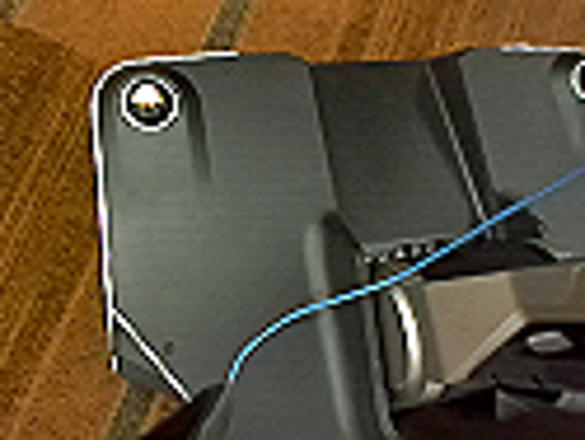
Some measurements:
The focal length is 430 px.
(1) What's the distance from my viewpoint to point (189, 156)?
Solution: 41.3 centimetres.
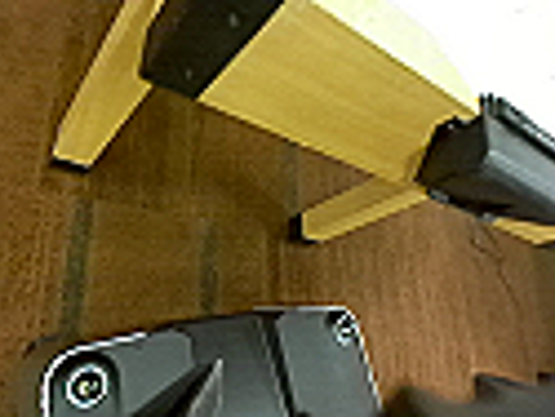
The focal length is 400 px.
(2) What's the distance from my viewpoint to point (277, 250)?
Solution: 122.5 centimetres.
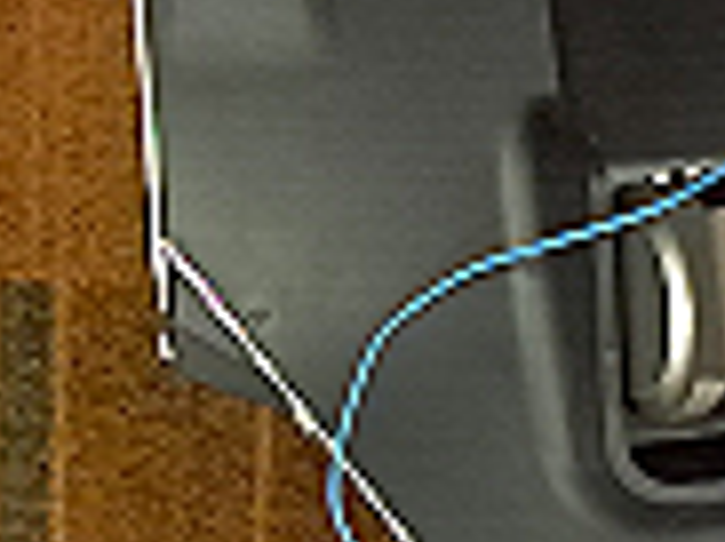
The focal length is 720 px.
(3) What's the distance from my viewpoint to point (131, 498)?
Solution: 68.6 centimetres.
